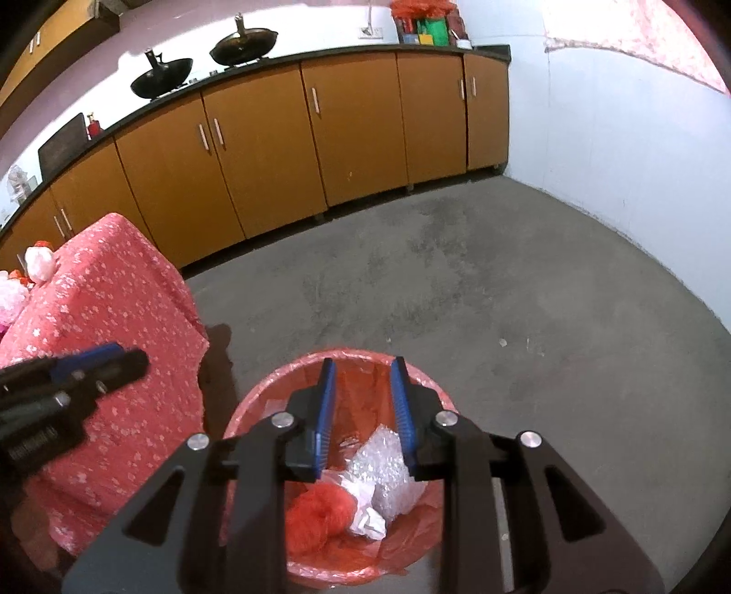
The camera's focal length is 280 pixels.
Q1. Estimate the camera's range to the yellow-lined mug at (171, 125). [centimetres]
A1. I can't tell, because I don't see any yellow-lined mug.

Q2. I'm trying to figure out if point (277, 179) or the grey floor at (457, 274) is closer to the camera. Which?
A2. the grey floor at (457, 274)

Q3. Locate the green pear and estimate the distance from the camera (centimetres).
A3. The camera can't see the green pear from here.

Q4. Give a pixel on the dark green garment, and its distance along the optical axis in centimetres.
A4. There isn't a dark green garment in this view.

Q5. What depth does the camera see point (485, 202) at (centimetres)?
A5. 121.1 cm

